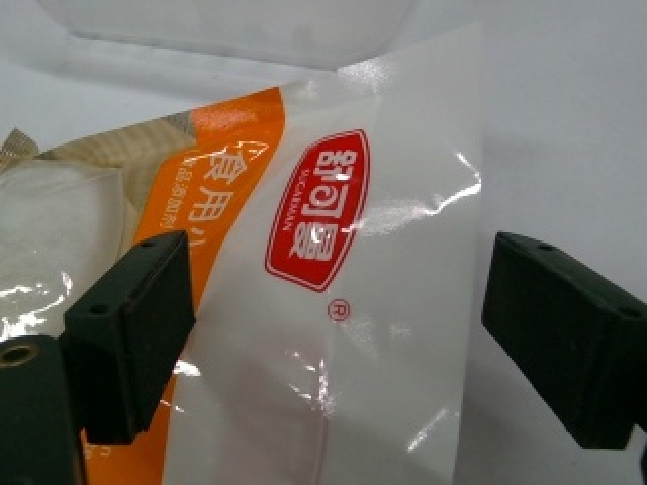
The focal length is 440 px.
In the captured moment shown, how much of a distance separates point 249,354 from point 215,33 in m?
0.160

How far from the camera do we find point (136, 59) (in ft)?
0.757

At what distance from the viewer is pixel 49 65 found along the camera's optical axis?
24.7 centimetres

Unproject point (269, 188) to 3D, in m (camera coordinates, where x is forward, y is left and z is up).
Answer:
(0.122, 0.015, 0.015)

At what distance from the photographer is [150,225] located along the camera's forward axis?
0.133m

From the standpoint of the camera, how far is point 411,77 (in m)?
0.123

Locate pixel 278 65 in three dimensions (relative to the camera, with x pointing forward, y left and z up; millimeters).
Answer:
(202, 21, 82)

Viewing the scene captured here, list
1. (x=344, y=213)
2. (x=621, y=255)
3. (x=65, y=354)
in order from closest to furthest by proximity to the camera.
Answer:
(x=65, y=354), (x=344, y=213), (x=621, y=255)

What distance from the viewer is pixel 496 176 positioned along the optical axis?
152 mm

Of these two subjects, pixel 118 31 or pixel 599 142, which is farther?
pixel 118 31

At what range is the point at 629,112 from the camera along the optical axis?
6.07 inches

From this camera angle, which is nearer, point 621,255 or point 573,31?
point 621,255

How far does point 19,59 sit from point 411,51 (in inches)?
10.09

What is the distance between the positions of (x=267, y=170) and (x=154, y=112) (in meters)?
0.108

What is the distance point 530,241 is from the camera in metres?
0.092

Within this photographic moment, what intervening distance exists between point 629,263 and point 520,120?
62 millimetres

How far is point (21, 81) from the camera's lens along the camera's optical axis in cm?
24.5

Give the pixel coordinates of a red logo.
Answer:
(318, 207)
